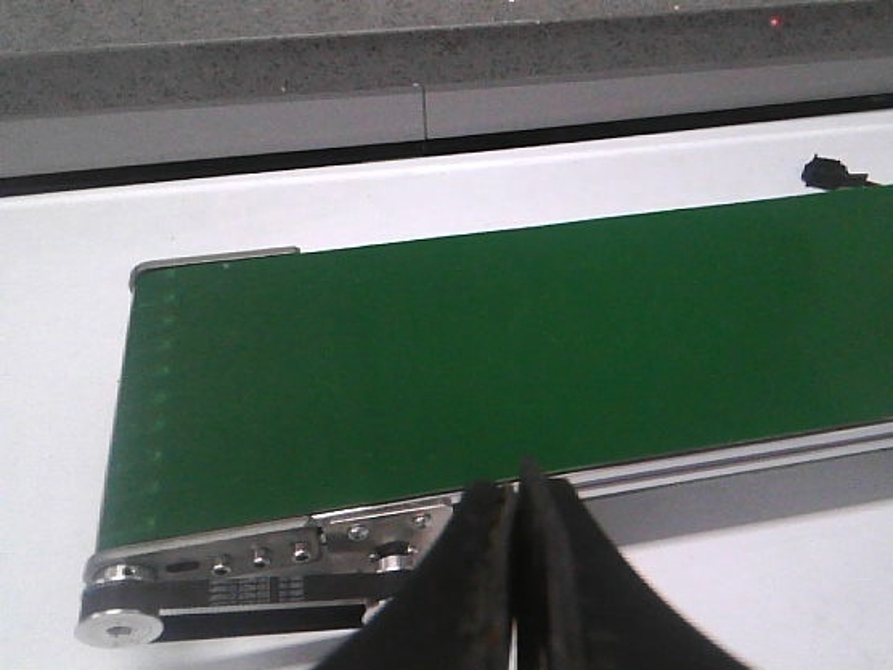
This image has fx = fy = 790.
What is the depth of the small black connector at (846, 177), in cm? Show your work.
Physical span ≈ 4.7 cm
Edge pixels: (804, 170), (872, 182)
Span in pixels = √((872 - 804)² + (182 - 170)²) = 69 px
Depth = focal length × physical span / span in pixels = 790 × 4.7 / 69 = 53.8 cm
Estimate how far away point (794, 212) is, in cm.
42.4
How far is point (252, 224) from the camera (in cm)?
51.0
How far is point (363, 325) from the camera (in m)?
0.362
